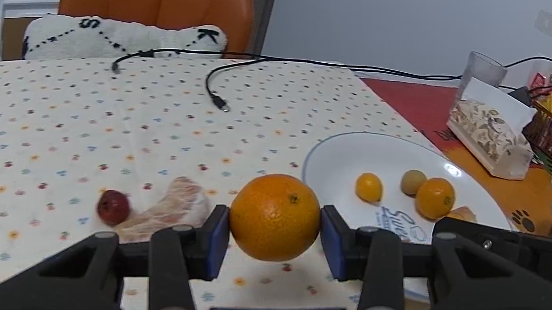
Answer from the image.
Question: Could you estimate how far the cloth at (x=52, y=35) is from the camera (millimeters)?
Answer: Depth: 637 millimeters.

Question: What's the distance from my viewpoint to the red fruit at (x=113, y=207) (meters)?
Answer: I'd estimate 0.217 meters.

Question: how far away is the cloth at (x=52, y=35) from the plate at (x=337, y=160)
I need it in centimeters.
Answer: It's about 67.0 centimeters.

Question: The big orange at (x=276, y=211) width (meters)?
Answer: It's about 0.037 meters across.

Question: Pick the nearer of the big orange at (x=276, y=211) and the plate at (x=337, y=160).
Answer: Should be the big orange.

